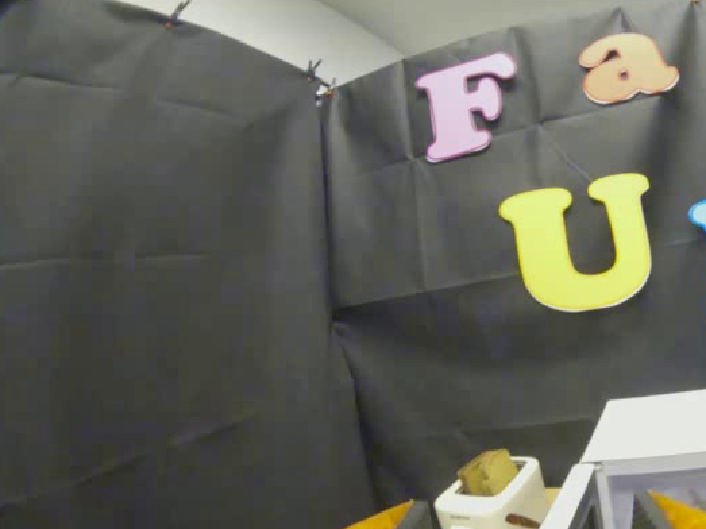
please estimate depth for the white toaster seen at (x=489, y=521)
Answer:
0.514 metres
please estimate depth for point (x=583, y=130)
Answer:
0.895 metres
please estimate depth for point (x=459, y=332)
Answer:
0.959 metres
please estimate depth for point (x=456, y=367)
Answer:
0.950 metres
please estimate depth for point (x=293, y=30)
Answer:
2.108 metres
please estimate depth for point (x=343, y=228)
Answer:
1.180 metres
